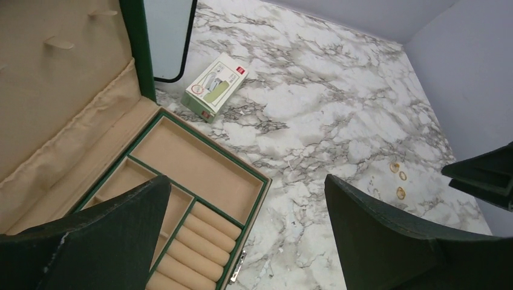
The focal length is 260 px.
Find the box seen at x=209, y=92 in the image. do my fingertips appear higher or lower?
lower

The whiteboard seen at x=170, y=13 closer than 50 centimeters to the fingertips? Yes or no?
yes

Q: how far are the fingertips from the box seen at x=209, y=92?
26.0 centimeters

